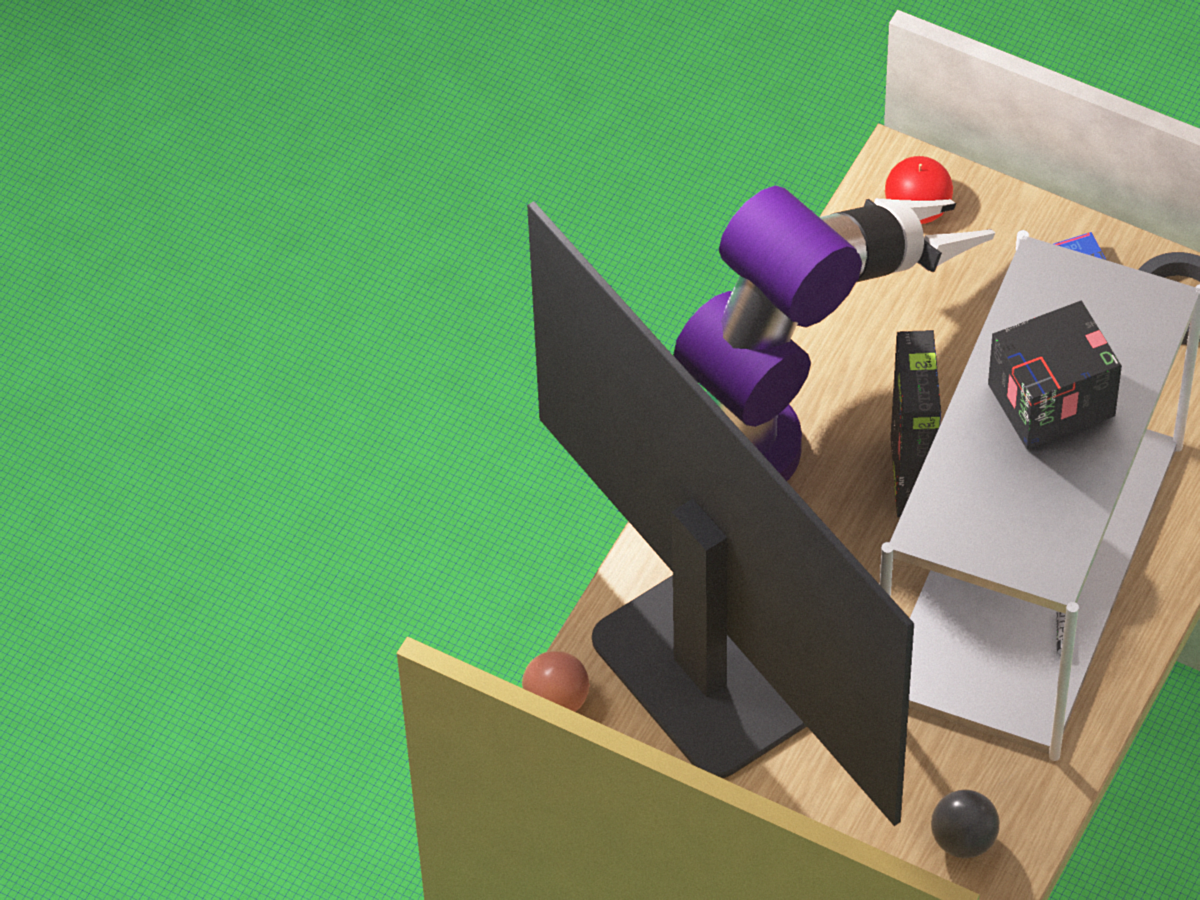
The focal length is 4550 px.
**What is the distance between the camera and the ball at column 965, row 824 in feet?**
14.4 ft.

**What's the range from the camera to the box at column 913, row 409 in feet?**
14.7 ft.

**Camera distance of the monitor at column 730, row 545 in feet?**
14.2 ft.

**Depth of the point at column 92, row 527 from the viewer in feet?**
18.7 ft.

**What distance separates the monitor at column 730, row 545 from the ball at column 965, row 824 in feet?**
1.2 ft.

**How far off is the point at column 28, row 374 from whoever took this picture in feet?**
19.1 ft.

